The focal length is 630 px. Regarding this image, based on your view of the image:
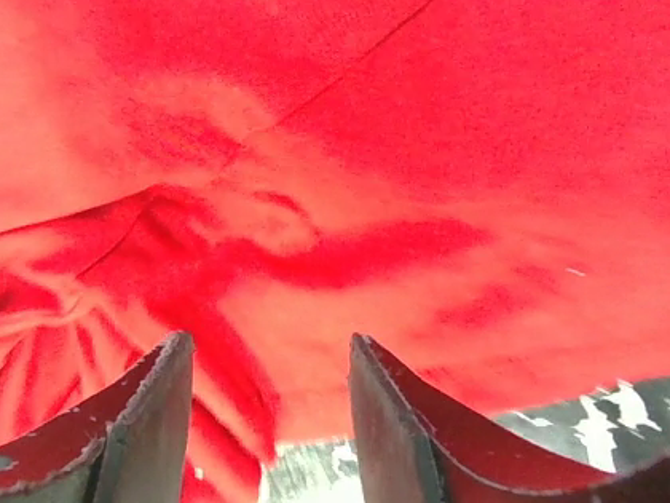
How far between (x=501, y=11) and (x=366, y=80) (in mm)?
43

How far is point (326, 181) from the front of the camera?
0.673 ft

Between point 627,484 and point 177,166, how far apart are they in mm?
173

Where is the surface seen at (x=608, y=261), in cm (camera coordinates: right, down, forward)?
(9.0, 0.3, 21.6)

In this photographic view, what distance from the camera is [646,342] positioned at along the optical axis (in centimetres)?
23.0

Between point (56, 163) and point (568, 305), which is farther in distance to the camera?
point (568, 305)

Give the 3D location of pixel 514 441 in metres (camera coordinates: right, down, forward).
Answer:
(0.024, 0.026, 0.087)

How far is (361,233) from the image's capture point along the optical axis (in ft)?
0.71

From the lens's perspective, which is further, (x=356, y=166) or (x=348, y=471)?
(x=348, y=471)

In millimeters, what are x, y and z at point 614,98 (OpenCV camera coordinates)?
(84, -46, 197)

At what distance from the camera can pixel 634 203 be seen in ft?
0.68

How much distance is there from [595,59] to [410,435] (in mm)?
149

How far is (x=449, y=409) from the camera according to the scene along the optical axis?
98 mm

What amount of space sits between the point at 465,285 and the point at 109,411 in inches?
5.88

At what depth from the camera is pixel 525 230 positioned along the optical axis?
0.21 metres

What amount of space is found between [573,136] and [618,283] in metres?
0.05

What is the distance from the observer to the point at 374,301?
22.1 centimetres

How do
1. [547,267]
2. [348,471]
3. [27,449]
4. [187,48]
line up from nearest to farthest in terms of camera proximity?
[27,449] < [187,48] < [547,267] < [348,471]

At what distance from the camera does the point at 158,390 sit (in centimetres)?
10.5

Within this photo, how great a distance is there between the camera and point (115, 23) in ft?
0.60

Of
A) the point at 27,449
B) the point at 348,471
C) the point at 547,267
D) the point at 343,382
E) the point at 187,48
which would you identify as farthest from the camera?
the point at 348,471

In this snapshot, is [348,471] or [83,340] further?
[348,471]

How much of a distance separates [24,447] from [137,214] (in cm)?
14.0
